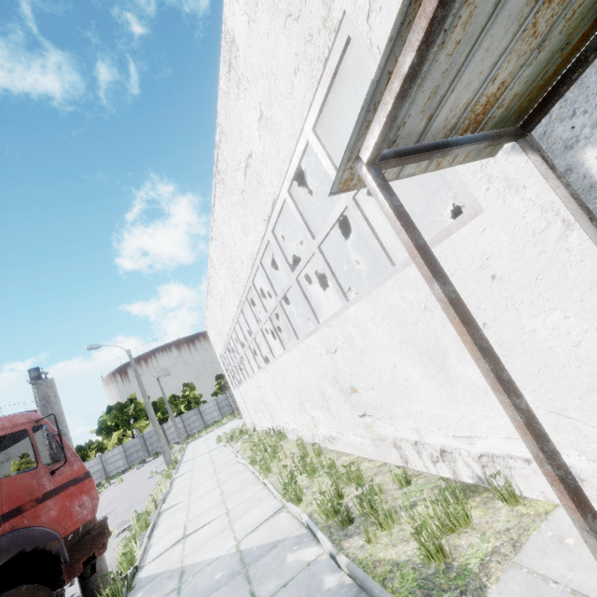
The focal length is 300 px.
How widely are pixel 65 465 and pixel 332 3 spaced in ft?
26.5

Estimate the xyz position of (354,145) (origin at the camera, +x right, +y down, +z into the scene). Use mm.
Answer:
(263, -715, 1391)

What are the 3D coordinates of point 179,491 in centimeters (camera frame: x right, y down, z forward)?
(-476, 771, 1195)

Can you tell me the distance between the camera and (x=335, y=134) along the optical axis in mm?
7629

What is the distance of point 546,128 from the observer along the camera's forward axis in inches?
79.0

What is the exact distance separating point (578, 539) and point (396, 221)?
3.16 metres

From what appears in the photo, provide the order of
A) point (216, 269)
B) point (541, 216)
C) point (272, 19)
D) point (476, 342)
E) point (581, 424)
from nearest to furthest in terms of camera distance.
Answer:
point (476, 342) → point (541, 216) → point (581, 424) → point (272, 19) → point (216, 269)

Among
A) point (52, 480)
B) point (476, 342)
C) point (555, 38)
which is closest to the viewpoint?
point (476, 342)

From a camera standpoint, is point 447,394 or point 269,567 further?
point 269,567

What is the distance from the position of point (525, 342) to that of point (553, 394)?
476 mm

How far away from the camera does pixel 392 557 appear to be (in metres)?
3.23

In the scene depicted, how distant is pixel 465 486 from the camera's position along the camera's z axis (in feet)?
12.4

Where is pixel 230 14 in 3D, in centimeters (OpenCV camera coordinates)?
(-109, -460, 483)

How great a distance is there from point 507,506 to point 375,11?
506 cm

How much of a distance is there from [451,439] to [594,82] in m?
3.71

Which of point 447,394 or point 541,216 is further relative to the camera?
point 447,394

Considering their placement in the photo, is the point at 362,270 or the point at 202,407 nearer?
the point at 362,270

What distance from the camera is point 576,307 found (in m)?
2.20

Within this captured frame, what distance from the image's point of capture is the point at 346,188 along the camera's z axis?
1.64 meters

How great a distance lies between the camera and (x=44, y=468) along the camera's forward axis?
17.1 feet

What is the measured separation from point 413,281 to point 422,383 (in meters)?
1.43

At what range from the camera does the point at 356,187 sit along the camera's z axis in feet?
5.51

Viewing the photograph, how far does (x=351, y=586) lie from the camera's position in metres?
3.12
